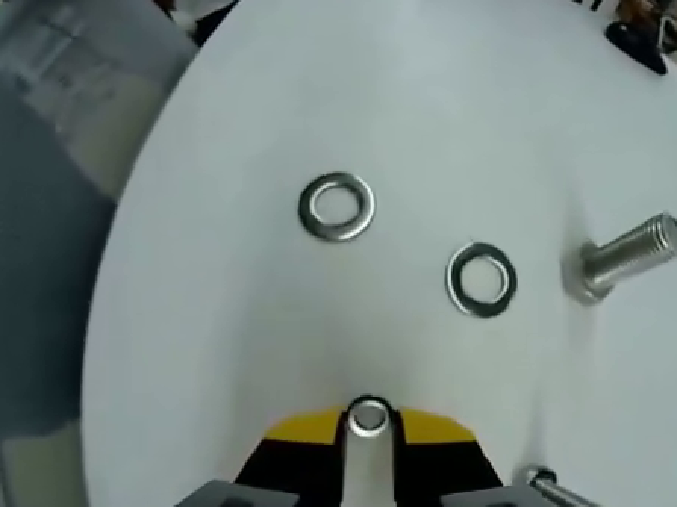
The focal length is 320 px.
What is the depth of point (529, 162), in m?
0.157
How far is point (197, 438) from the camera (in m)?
0.119
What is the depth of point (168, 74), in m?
0.189
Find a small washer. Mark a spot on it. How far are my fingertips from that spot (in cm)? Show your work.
Where the fingertips would meet: pixel (367, 417), depth ≈ 12.5 cm
Small washer: pixel (329, 232), depth ≈ 14.4 cm
Forward = object depth − fingertip depth = 14.4 − 12.5 = 1.9 cm
Right of the fingertips ≈ -1.7 cm
Down from the fingertips ≈ -7.9 cm
Total distance = √(forward² + right² + down²) = √(1.9² + (-1.7)² + (-7.9)²) = 8.3 cm
